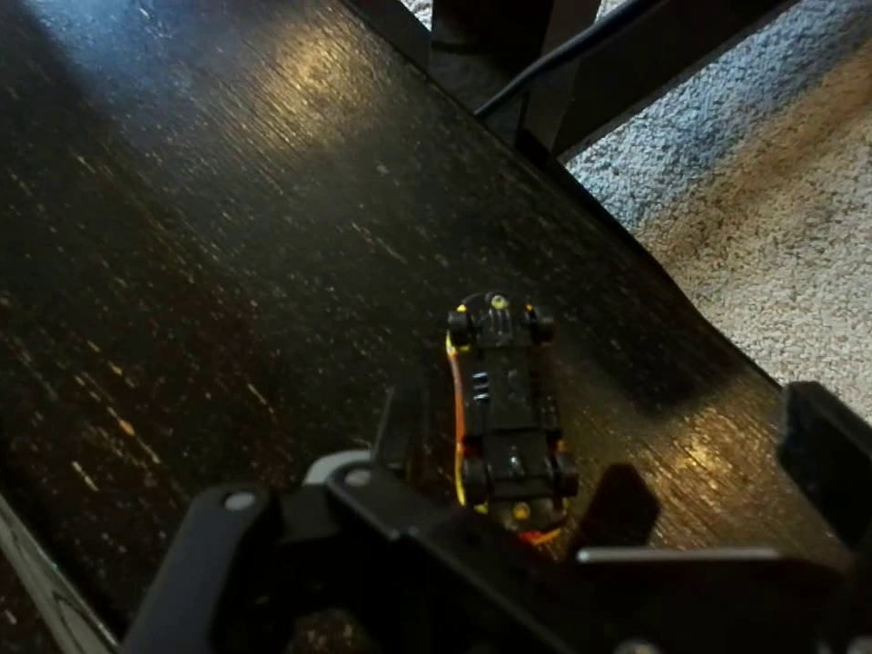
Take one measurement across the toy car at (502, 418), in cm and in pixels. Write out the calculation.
Physical span ≈ 2.8 cm
Endpoints: (455, 422), (559, 415)
Apparent span = √((559 − 455)² + (422 − 415)²) = 104 px
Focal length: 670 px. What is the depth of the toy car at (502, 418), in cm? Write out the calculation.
Distance from the camera = focal length × physical span / apparent span = 670 × 2.8 / 104 = 18.0 cm
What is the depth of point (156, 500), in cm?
18.0
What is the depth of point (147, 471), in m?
0.183
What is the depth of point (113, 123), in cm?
22.1
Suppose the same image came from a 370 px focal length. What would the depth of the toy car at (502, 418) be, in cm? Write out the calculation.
Distance from the camera = focal length × physical span / apparent span = 370 × 2.8 / 104 = 10.0 cm
